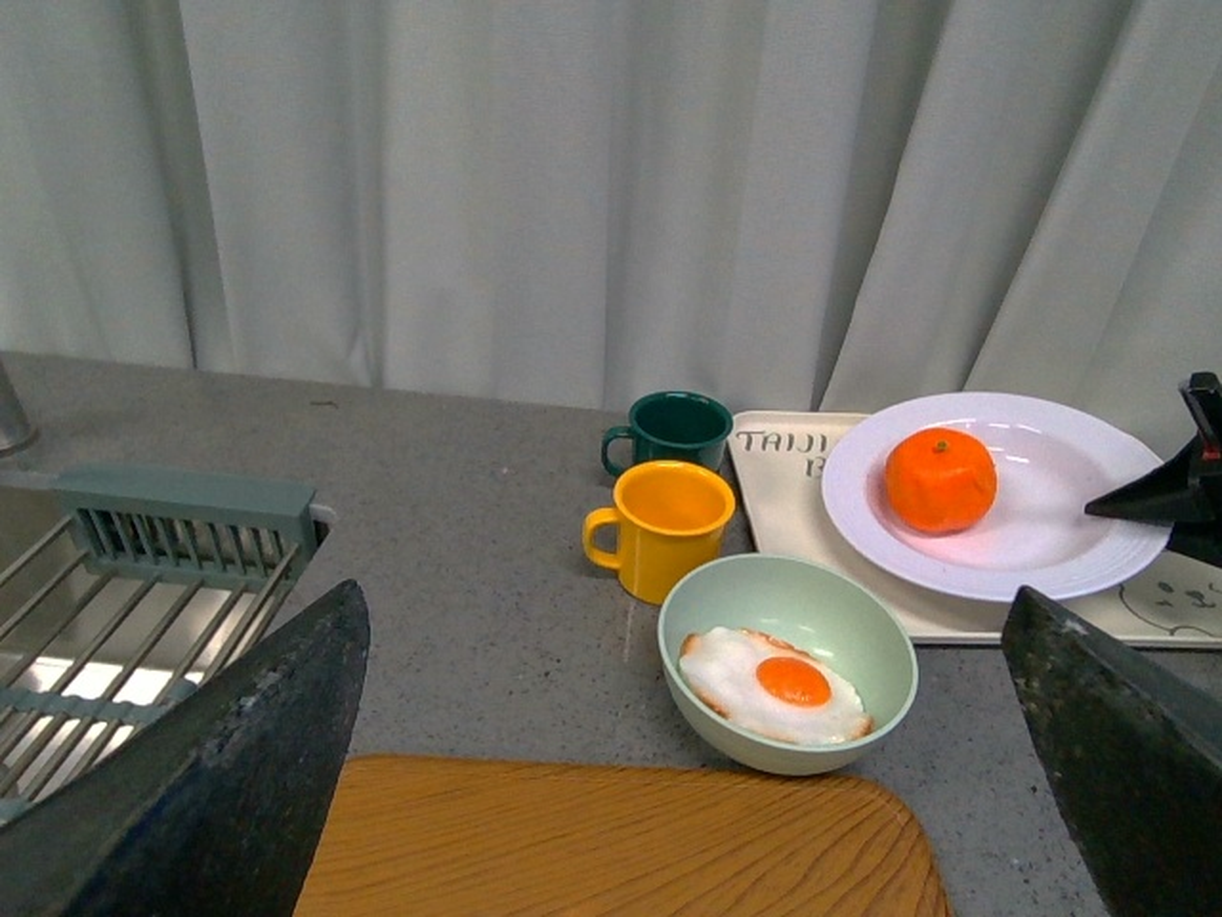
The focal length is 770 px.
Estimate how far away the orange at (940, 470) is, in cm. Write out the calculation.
Physical size ~ 7.5 cm
Opposite edges: (940, 428), (940, 533)
Size in pixels = 533 - 428 = 105 px
Distance from the camera = focal length * physical size / size in pixels = 770 * 7.5 / 105 = 55.0 cm
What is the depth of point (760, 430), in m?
0.67
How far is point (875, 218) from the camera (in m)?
0.59
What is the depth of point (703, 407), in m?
0.57
